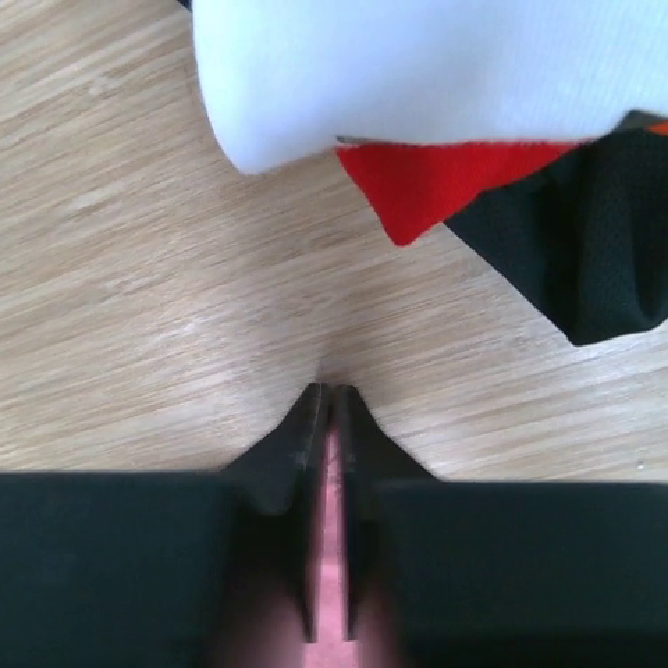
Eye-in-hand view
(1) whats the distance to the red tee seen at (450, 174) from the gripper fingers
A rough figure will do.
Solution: 0.08 m
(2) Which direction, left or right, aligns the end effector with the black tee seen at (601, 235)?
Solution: right
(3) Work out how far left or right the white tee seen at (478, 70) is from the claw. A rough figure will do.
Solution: 0.02 m to the right
